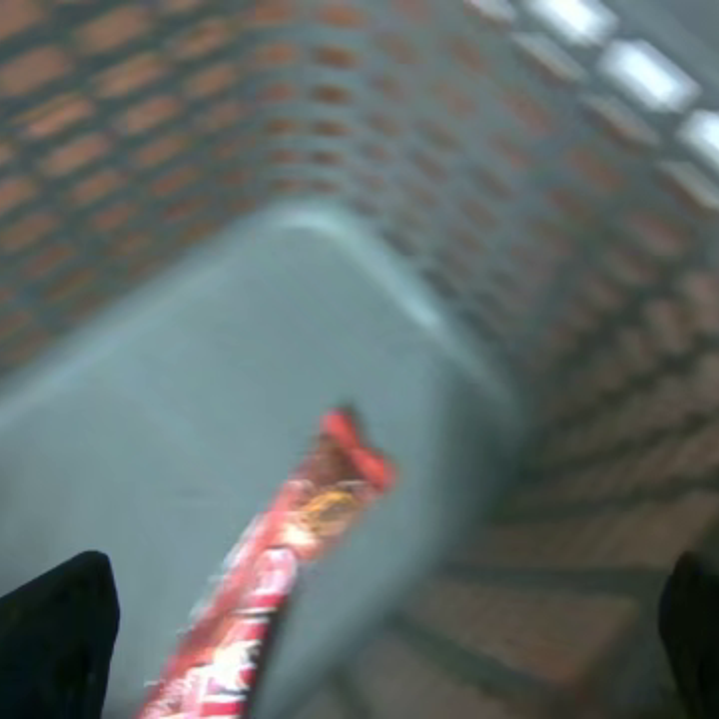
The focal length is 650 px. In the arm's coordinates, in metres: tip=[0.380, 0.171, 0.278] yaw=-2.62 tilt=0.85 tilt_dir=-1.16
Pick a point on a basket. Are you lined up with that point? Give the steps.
Basket: at (608, 232)
Where the gripper would land if it went straight down: (322, 612)
Error right in the picture ≈ 0.104 m
Error up in the picture ≈ 0.143 m
Picture right, in the arm's axes = (cos(yaw), sin(yaw)) = (cos(-2.62), sin(-2.62)) = (-0.867, -0.498)
Picture up, in the arm's axes = (-sin(yaw), cos(yaw)) = (0.498, -0.867)
Move = error right · picture right + error up · picture up = 0.104 · (-0.867, -0.498) + 0.143 · (0.498, -0.867) = (-0.019, -0.176) m
New position = tip + move = (0.380, 0.171) + (-0.019, -0.176) = (0.361, -0.005) m
Length of the move = √((-0.019)² + (-0.176)²) = 0.177 m
Lined up (within 0.02 m)? 0.177 ≥ 0.02, so no
